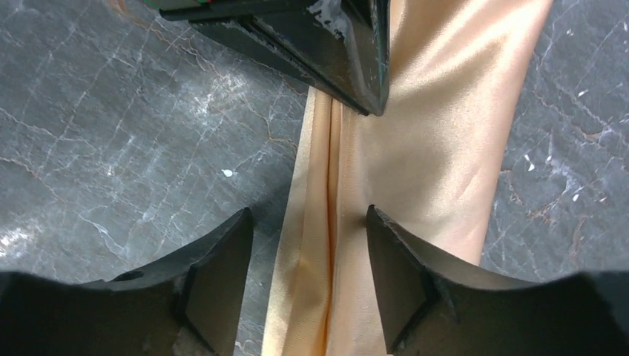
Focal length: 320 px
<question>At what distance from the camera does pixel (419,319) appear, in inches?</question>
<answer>About 3.0 inches.</answer>
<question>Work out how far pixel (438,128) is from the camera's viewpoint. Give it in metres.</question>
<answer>About 0.153 metres.</answer>
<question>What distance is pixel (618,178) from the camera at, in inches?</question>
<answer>About 6.6 inches.</answer>
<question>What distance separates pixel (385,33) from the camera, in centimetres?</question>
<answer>About 11.7 centimetres.</answer>
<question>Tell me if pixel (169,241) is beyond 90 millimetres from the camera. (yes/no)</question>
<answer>Yes.</answer>
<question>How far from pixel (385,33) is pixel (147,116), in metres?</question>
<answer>About 0.107 metres.</answer>
